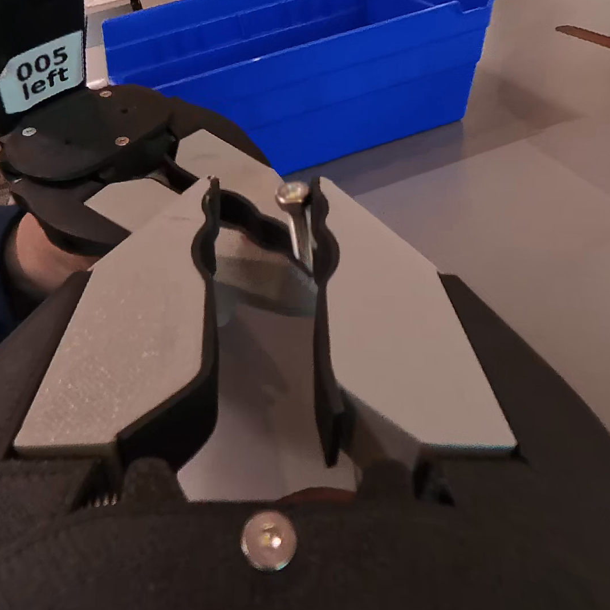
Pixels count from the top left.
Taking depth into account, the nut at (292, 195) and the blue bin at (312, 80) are 20.0 cm apart.
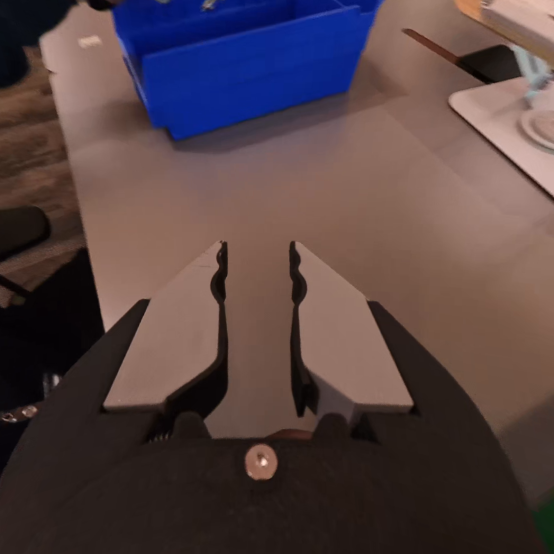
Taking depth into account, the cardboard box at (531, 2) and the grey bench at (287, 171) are 25.9 cm apart.
